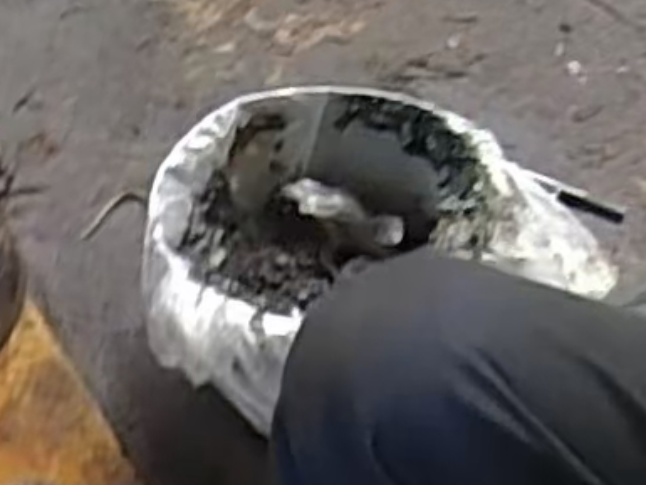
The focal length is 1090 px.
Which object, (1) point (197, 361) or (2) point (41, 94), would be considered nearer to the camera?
(1) point (197, 361)

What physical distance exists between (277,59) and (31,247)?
0.411m

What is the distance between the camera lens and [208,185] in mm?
993

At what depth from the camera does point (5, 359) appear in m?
1.067

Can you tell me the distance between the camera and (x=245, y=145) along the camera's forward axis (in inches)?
40.62

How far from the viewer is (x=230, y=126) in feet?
3.295

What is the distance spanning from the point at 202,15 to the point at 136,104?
19.7cm

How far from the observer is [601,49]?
4.459 ft

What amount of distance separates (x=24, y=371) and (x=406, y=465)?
26.78 inches

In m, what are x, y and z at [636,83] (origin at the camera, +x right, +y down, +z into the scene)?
(0.370, -0.190, 1.308)

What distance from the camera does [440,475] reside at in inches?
18.03

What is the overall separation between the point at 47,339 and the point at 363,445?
68.2 cm

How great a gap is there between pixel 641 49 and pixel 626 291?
39.2 centimetres

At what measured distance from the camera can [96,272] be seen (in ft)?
3.732

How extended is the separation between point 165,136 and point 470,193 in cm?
45.1

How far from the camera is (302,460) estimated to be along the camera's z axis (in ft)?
1.574

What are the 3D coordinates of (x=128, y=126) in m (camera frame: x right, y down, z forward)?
(-0.233, -0.138, 1.290)

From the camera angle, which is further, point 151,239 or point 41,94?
point 41,94

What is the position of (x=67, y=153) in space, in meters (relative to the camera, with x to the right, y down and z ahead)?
(-0.299, -0.104, 1.265)

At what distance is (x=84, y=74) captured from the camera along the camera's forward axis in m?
1.367
